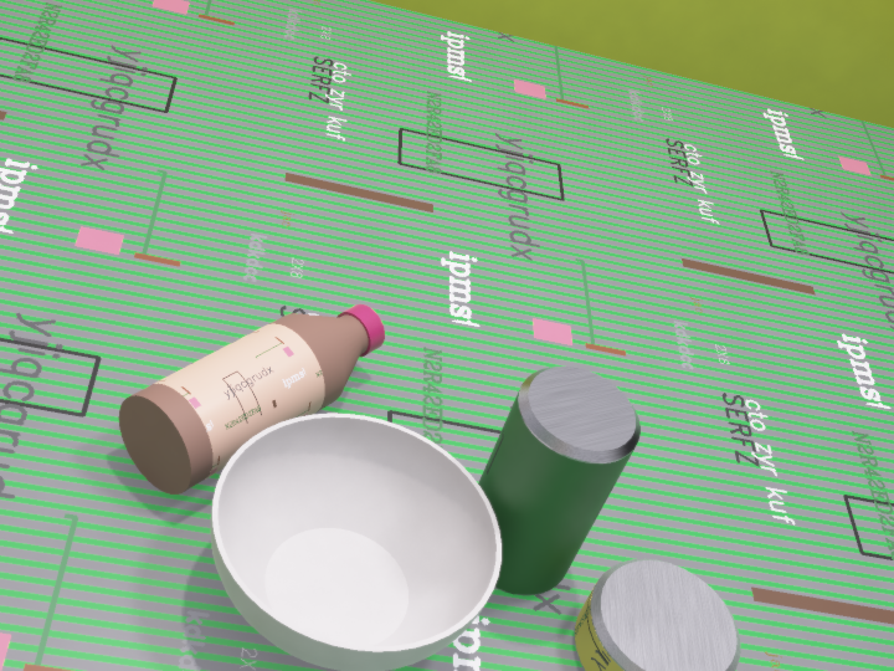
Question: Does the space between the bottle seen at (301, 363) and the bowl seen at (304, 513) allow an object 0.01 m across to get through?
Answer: Yes.

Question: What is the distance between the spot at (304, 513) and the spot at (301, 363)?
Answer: 0.08 m.

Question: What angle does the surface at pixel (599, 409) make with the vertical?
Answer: 90 deg.

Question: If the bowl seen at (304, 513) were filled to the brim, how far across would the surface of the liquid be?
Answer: 0.14 m.

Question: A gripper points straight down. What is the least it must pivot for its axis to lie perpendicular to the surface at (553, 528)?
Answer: 90 deg.

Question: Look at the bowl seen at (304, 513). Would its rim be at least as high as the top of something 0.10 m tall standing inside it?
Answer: No.

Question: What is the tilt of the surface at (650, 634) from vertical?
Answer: 90 deg.

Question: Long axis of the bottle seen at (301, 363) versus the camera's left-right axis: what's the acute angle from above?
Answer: 49 deg.

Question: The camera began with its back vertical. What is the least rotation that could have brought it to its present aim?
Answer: 41 deg.

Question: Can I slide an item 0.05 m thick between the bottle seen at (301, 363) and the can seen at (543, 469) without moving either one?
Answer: Yes.

